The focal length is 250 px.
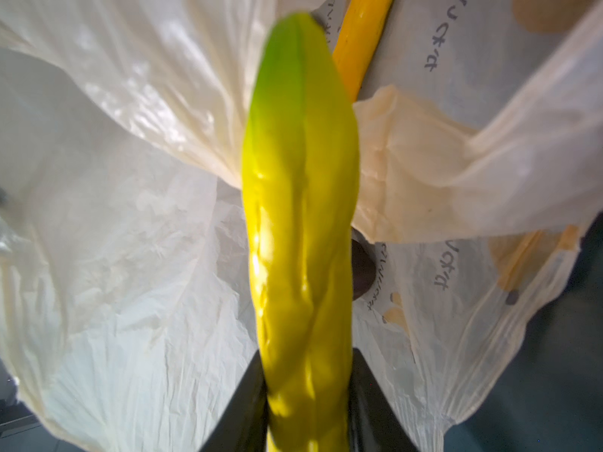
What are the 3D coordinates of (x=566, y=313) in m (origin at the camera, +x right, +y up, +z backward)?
(0.117, -0.036, -0.111)

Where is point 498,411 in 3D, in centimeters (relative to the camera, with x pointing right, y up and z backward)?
(11.3, -9.9, -14.6)

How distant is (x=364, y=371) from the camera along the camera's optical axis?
8.0cm

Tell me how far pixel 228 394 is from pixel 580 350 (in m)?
0.214

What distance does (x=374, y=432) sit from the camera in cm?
6.3

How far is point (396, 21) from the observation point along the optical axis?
0.578 ft

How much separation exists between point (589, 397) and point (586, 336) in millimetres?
25

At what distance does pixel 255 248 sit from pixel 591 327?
14.1cm

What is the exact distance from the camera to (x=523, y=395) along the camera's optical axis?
133 millimetres

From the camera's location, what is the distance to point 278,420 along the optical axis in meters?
0.074

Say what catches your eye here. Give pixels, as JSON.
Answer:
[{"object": "dark brown ball", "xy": [362, 269]}]

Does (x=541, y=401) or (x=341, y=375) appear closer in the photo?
(x=341, y=375)

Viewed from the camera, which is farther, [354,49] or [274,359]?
[354,49]

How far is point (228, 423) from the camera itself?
0.216ft

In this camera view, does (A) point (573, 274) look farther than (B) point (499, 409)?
No

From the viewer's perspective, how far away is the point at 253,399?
0.242 ft

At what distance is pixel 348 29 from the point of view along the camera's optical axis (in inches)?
7.37
